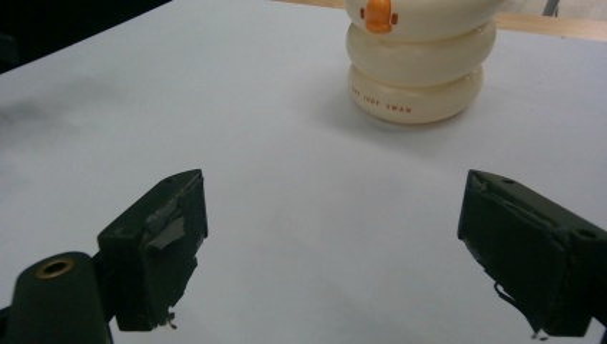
Compute the norm of the vector from the spot at (165,189) to the spot at (262,187).
[A] 267 millimetres
[B] 135 millimetres
B
If you stretched a string from the spot at (468,53) straight to the spot at (199,148), how long would it be?
[A] 207 millimetres
[B] 841 millimetres
[C] 1694 millimetres
[D] 417 millimetres
A
what is distance of the spot at (262,187) to the camera
[A] 106 millimetres
[B] 217 millimetres
B
Tell me the distance from the viewpoint to the spot at (455,189).
[A] 383 millimetres
[B] 47 millimetres
[C] 95 millimetres
[D] 191 millimetres
D
